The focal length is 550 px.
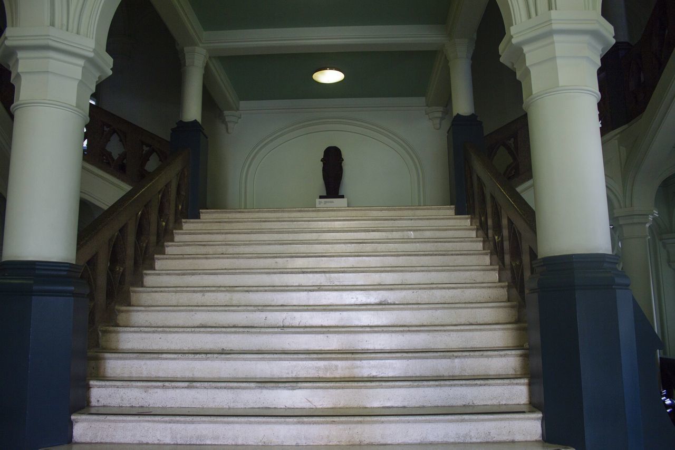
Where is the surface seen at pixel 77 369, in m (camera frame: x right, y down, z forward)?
(-1.58, 0.88, 3.31)

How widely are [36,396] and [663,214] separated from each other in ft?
33.6

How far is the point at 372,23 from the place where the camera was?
6883 millimetres

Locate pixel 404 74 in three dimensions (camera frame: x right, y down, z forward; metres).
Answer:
(1.03, -2.33, 8.43)

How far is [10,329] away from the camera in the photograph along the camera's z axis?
307cm

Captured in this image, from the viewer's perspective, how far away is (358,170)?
9.84m

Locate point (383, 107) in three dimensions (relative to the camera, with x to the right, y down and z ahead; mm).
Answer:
(807, -2081, 9656)

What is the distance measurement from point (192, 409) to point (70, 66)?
90.4 inches

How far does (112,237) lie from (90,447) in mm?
1819

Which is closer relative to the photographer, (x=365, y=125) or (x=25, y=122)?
(x=25, y=122)

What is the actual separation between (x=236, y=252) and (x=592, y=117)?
11.2 feet

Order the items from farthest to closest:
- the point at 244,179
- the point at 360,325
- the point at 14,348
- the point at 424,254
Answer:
the point at 244,179 → the point at 424,254 → the point at 360,325 → the point at 14,348

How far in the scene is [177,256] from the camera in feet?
17.2

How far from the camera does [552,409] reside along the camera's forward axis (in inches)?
121

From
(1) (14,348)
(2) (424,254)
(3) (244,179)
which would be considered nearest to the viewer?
(1) (14,348)

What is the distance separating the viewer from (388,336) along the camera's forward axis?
3898 millimetres

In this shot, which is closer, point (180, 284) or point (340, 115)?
point (180, 284)

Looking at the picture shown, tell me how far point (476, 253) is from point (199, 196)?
3.43 m

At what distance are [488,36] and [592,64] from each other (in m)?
6.92

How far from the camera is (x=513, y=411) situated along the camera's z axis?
125 inches

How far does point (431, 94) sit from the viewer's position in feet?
29.4

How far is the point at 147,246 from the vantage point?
17.1ft

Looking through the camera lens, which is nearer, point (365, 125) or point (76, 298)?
point (76, 298)
